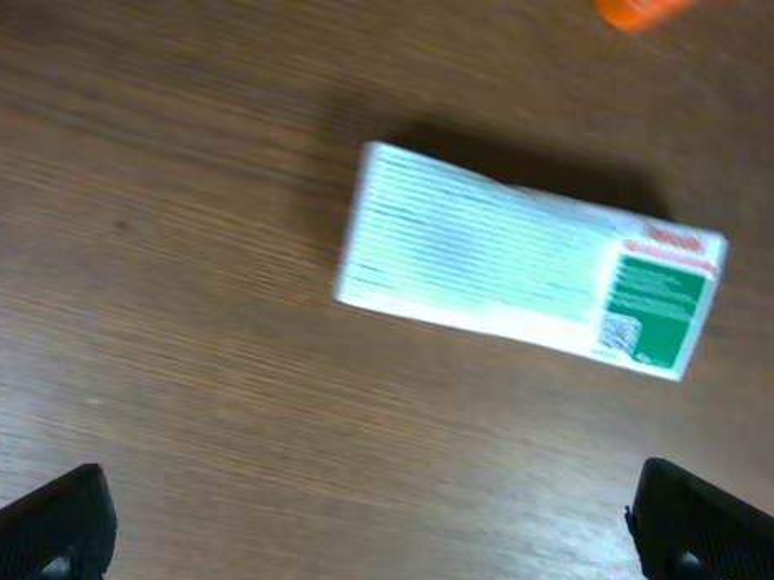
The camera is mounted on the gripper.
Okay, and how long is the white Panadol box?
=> It measures roughly 4.9 in.
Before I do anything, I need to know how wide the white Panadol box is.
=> About 1.8 in, judging by the image.
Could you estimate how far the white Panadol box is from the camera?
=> Roughly 6.7 in.
